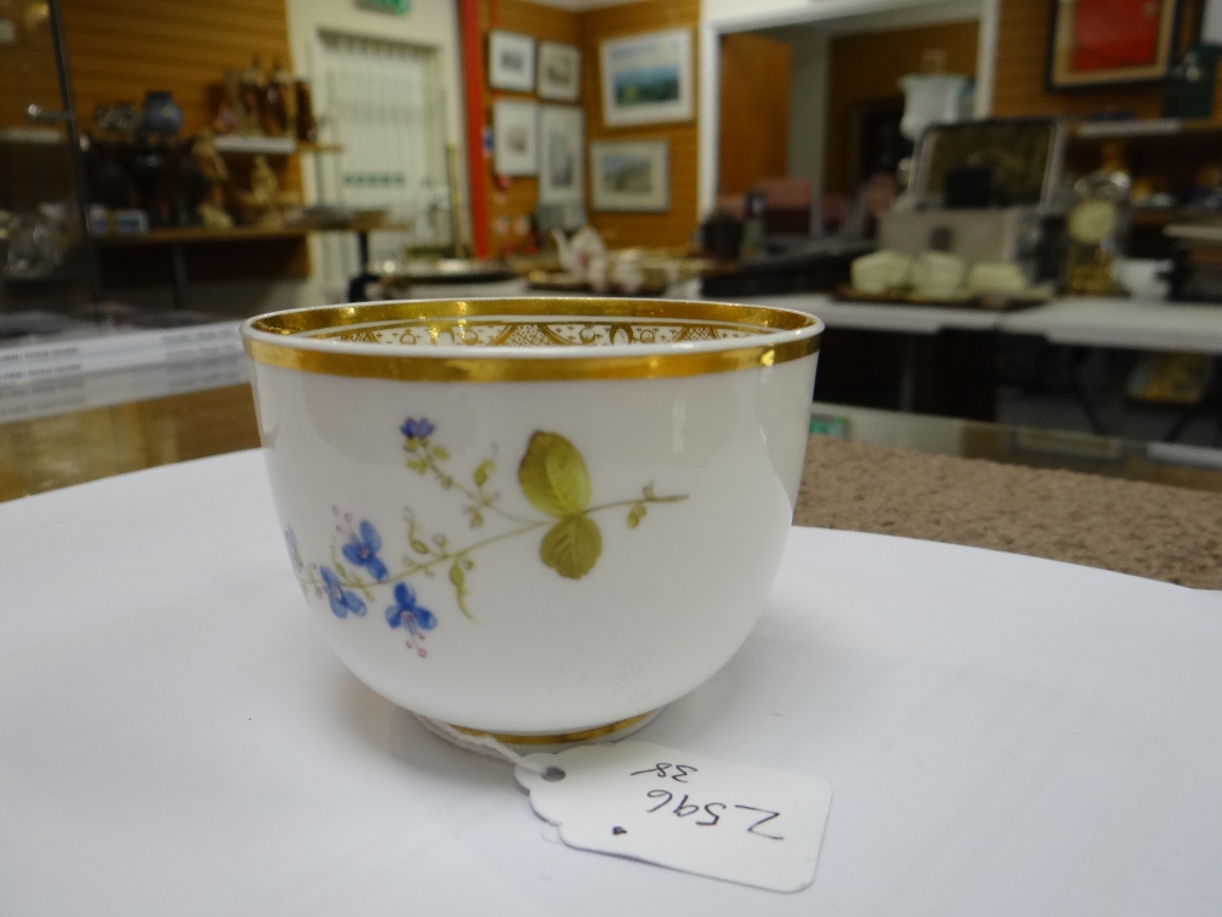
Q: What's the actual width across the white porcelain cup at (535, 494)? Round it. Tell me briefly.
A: Probably around 7 cm.
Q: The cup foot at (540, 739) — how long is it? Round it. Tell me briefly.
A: I'd say 3 cm.
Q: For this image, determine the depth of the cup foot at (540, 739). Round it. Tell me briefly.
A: Maybe 19 cm.
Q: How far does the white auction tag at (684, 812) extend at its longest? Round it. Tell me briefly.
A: around 4 cm
